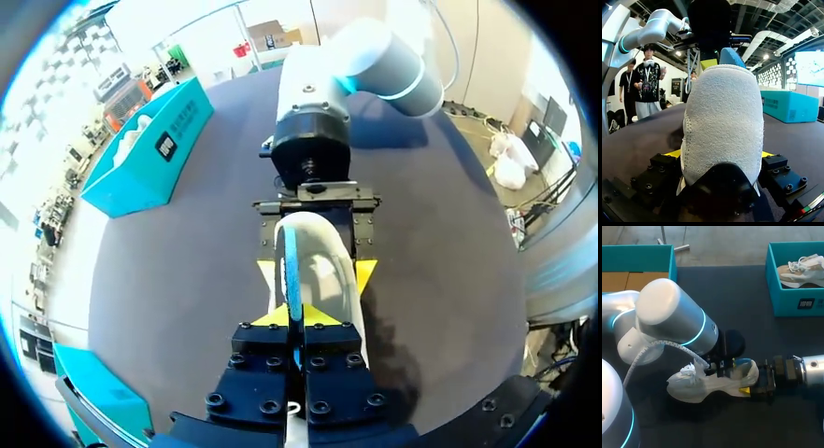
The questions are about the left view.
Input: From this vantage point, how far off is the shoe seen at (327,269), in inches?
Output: About 5.2 inches
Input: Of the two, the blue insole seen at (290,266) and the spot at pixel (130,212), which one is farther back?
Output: The spot at pixel (130,212)
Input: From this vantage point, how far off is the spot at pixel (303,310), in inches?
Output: About 4.1 inches
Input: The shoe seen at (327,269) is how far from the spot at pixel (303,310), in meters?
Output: About 0.037 meters
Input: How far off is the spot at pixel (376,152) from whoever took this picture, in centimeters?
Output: About 29.8 centimeters
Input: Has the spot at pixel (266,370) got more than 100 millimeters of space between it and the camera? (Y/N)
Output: N
